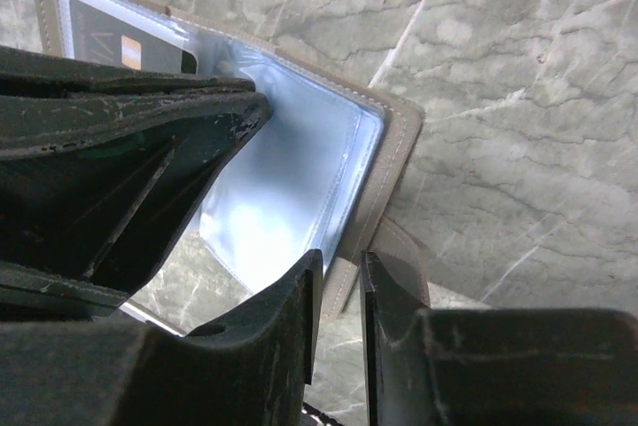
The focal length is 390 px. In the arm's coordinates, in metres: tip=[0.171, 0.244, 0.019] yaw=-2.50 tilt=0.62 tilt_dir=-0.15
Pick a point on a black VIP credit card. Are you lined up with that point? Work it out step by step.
Black VIP credit card: pixel (110, 43)
Going straight down, the gripper lands at: (354, 245)
Gap right in the picture ≈ -0.107 m
Gap up in the picture ≈ 0.076 m
Picture right, in the arm's axes = (cos(yaw), sin(yaw)) = (cos(-2.50), sin(-2.50)) = (-0.801, -0.598)
Picture up, in the arm's axes = (-sin(yaw), cos(yaw)) = (0.598, -0.801)
Move = gap right · picture right + gap up · picture up = -0.107 · (-0.801, -0.598) + 0.076 · (0.598, -0.801) = (0.131, 0.003) m
Target = tip + move = (0.171, 0.244) + (0.131, 0.003) = (0.302, 0.247) m
Distance to move = √(0.131² + 0.003²) = 0.131 m
Lined up (within 0.02 m)? 0.131 ≥ 0.02, so no
